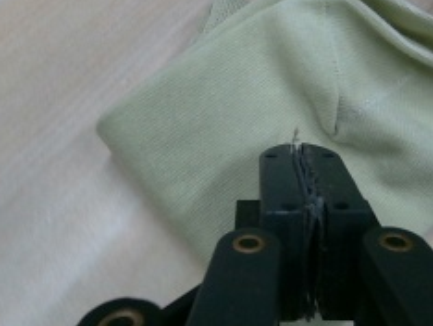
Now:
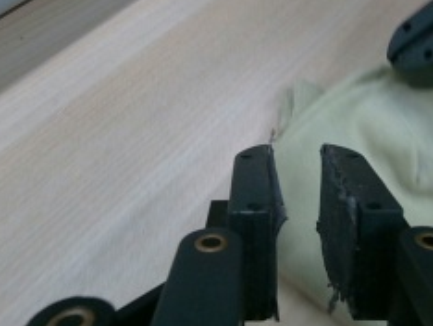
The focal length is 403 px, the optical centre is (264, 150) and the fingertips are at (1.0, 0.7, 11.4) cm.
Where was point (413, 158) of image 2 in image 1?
[333, 102]
